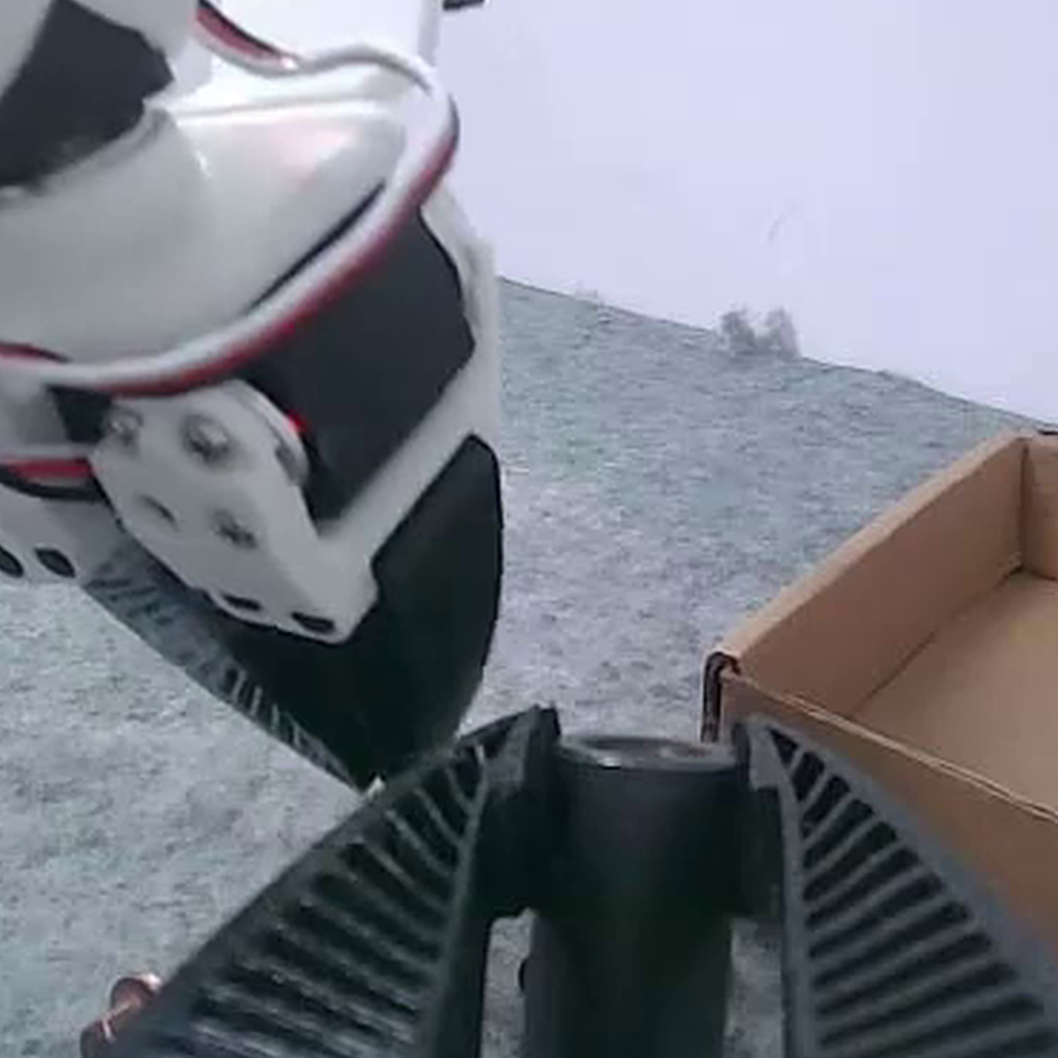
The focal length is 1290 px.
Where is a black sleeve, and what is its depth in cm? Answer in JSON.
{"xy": [624, 942], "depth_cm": 12.1}
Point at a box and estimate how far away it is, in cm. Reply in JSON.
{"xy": [919, 610], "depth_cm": 31.9}
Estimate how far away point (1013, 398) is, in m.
0.506
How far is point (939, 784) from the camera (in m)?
0.216
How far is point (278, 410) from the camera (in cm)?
12.2
